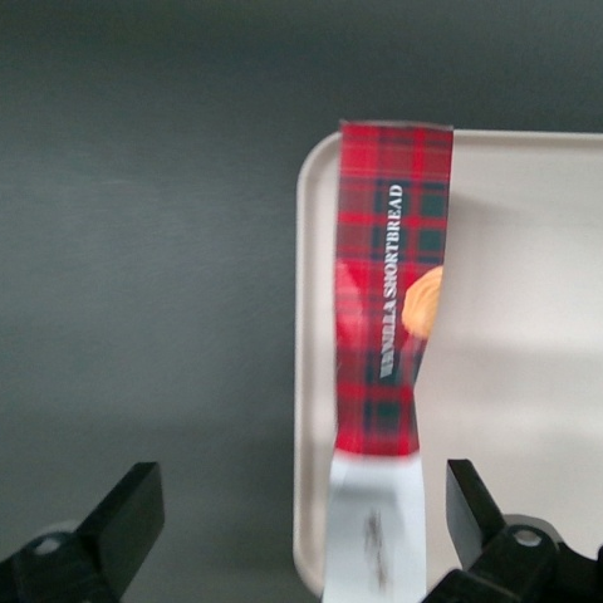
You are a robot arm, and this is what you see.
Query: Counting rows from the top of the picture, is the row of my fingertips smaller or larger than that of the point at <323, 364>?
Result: Larger.
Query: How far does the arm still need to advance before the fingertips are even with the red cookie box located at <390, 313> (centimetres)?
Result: About 2 cm.
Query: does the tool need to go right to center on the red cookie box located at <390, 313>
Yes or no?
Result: Yes.
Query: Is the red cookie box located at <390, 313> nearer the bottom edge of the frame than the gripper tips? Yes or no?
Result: No.
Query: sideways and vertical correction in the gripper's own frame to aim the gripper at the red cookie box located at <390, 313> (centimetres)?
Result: 3 cm to the right; 5 cm up.
